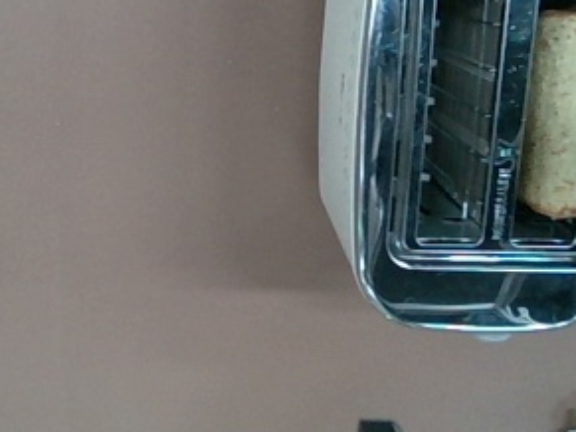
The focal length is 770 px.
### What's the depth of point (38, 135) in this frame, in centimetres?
~57.3 cm.

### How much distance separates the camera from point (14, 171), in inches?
~22.8 in.

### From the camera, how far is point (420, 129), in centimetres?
~41.2 cm.

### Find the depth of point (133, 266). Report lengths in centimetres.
~61.4 cm.

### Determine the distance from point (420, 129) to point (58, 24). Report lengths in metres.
~0.292 m.

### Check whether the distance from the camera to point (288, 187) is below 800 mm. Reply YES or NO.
YES.

